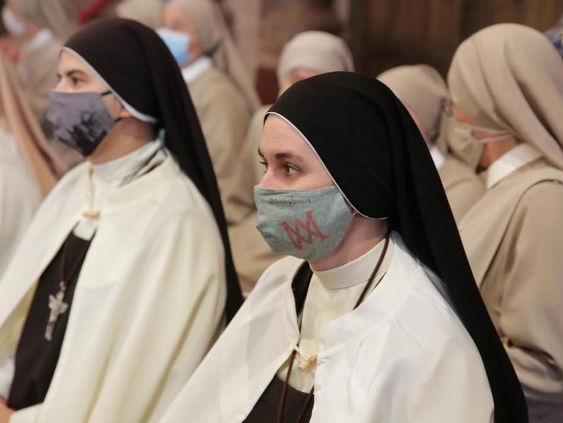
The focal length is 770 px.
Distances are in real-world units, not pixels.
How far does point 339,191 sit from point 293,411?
636 millimetres

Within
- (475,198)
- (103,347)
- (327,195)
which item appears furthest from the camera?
(475,198)

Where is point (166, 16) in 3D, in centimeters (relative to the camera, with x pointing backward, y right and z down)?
(-568, -84, -143)

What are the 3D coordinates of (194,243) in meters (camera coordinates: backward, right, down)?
(-2.85, -0.32, 0.12)

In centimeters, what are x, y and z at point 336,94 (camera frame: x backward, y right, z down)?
(-201, 14, -31)

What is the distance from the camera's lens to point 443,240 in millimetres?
1996

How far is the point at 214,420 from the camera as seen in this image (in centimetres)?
234

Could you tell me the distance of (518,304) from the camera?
103 inches

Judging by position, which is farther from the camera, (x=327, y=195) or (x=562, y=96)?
(x=562, y=96)

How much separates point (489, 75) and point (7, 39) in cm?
563

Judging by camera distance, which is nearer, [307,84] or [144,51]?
[307,84]

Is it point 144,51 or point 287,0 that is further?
point 287,0

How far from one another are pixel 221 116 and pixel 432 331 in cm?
345

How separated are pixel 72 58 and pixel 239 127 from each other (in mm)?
2205

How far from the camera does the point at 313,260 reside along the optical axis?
2.14m

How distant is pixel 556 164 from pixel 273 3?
14.8 ft

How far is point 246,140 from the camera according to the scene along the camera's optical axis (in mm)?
5204

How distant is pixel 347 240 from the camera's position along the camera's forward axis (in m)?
2.11

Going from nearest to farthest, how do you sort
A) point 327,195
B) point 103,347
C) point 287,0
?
point 327,195, point 103,347, point 287,0

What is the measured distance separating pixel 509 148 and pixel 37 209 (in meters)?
2.20

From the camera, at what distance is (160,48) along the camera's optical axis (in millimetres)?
3047

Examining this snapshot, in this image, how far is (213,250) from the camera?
2876mm

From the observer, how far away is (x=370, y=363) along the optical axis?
1.97 m
